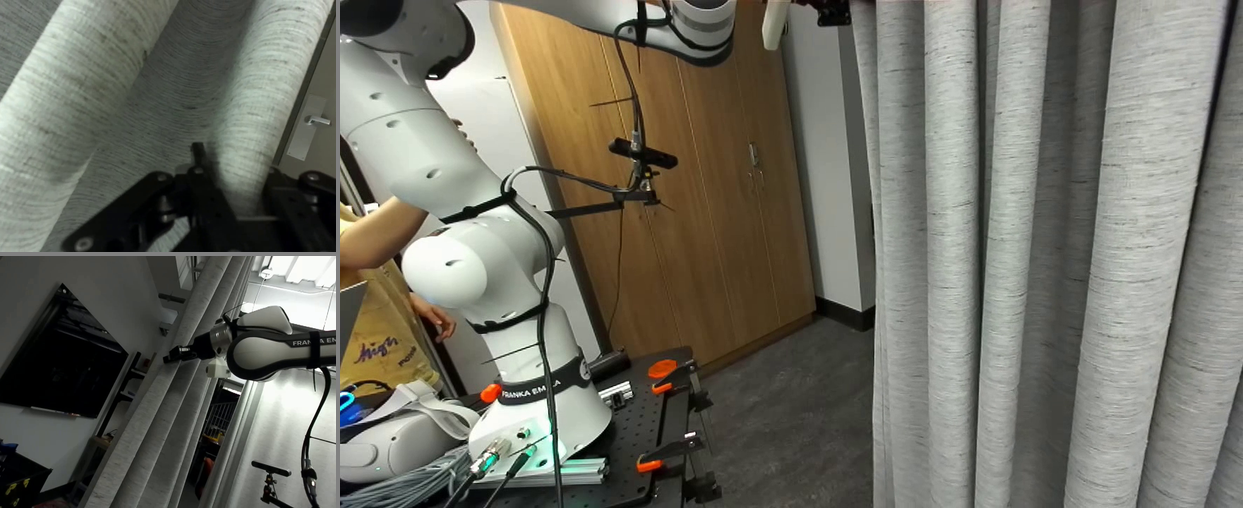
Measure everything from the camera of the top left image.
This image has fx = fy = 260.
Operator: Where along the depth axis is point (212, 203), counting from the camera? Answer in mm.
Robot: 96 millimeters
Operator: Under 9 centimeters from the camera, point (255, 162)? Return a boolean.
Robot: false
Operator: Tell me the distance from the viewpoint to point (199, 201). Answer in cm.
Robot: 9.7 centimeters
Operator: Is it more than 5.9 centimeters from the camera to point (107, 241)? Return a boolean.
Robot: true
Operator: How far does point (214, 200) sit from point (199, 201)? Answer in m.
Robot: 0.006 meters
